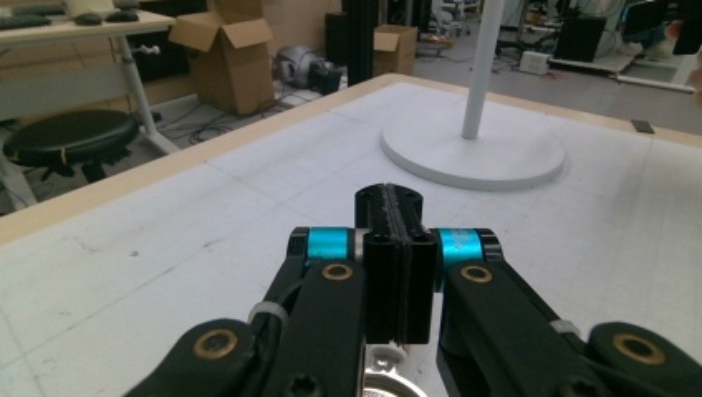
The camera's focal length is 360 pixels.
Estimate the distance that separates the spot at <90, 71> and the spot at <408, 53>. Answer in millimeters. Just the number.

1999

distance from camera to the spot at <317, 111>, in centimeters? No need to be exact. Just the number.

56

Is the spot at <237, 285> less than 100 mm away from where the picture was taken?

no

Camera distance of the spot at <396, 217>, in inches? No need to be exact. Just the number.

4

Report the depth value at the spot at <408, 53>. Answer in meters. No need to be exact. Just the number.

2.69

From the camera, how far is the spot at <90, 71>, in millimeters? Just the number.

1671

